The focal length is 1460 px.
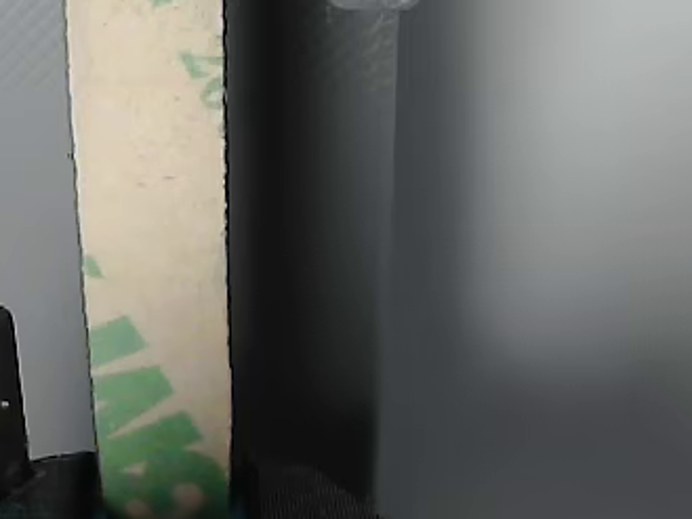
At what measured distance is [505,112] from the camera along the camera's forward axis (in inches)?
7.28

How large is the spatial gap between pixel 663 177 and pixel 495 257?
0.084ft

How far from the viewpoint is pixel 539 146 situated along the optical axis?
0.187 meters

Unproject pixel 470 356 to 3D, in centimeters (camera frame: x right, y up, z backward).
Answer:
(1.7, -1.4, -20.4)

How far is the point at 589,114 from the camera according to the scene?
0.185 meters

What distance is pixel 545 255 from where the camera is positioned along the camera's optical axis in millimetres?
196

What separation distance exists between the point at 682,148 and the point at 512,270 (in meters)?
0.029

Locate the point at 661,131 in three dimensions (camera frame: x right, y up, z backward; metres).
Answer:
(0.042, 0.017, -0.187)

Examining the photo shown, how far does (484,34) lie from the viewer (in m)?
0.179

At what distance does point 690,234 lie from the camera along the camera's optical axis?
0.194 meters

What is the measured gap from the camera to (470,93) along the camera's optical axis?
184mm

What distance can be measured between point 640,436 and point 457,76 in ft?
0.212

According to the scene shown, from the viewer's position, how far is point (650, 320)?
201 mm

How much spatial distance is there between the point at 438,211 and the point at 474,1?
1.17 inches

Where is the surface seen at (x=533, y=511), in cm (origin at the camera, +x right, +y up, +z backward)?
(2.9, -3.9, -21.9)

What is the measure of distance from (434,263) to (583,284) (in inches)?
0.84

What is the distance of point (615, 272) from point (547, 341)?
0.014 m

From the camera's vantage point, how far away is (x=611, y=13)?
0.584 feet
